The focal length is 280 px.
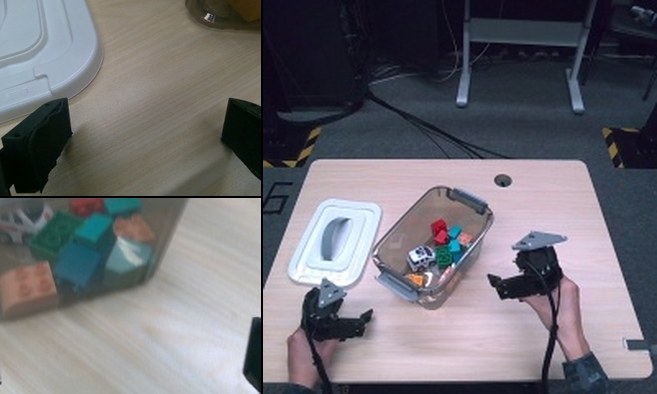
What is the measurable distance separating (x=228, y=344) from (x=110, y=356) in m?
0.094

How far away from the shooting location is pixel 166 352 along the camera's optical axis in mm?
221

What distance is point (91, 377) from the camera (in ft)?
0.670

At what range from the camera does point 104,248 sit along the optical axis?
0.182 m

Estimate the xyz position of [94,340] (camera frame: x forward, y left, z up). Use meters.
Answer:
(0.220, 0.030, -0.036)

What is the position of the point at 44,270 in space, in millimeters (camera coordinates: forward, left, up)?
(179, 57, 17)

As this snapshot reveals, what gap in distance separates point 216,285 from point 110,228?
132 millimetres

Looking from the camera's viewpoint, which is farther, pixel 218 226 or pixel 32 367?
pixel 218 226

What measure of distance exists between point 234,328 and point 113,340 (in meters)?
0.100

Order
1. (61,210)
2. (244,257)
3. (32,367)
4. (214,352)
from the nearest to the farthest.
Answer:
(61,210) → (32,367) → (214,352) → (244,257)

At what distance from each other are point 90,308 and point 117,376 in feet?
0.206

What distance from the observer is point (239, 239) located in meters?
0.292

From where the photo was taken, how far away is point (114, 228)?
0.169 metres

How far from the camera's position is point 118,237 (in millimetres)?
179

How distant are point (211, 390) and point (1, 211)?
0.593 feet

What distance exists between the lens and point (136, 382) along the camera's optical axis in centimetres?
20.6

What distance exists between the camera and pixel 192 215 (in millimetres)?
308

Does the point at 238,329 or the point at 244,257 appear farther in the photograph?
the point at 244,257

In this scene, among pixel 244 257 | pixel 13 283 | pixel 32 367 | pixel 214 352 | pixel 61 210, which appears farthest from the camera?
pixel 244 257

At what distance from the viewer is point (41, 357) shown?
209mm

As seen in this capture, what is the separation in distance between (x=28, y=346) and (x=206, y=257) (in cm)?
18.2

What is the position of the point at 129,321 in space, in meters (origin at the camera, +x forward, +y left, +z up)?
(0.233, 0.001, -0.021)

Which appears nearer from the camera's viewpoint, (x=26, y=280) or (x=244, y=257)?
(x=26, y=280)
